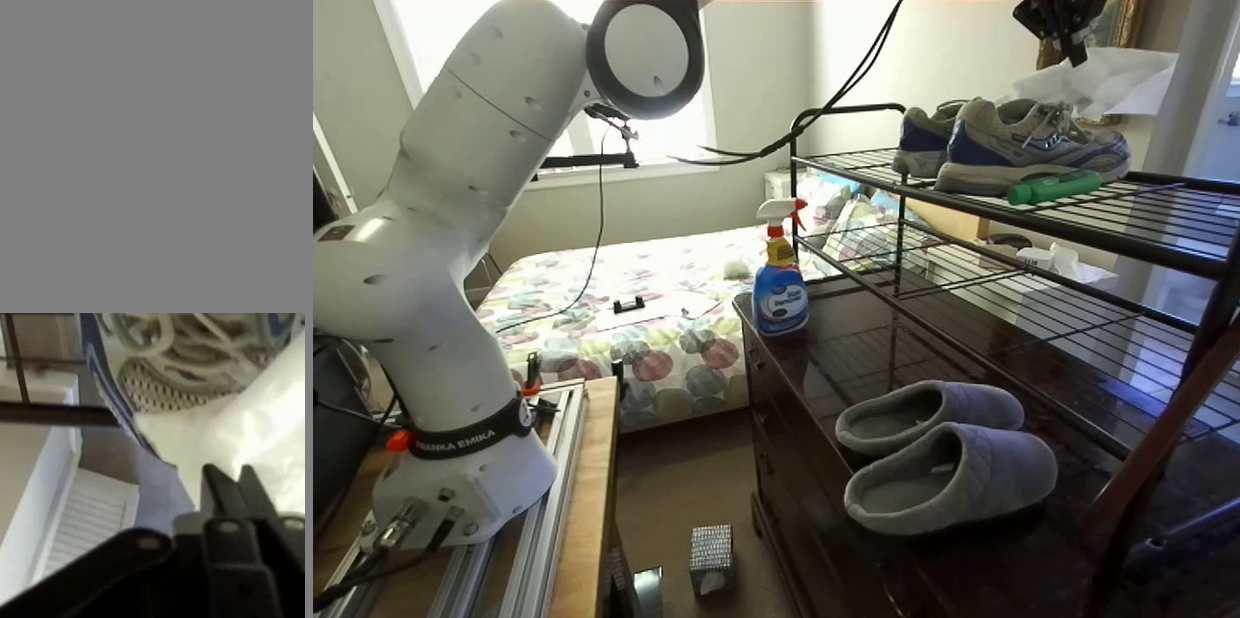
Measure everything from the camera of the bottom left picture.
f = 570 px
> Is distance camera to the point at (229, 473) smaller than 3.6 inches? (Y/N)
N
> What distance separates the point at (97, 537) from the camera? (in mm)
I'd estimate 1691 millimetres.
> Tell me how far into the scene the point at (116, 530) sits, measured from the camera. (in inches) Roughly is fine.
Roughly 68 inches.
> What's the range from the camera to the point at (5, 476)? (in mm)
Roughly 1297 millimetres.
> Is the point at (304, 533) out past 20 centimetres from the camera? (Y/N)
N
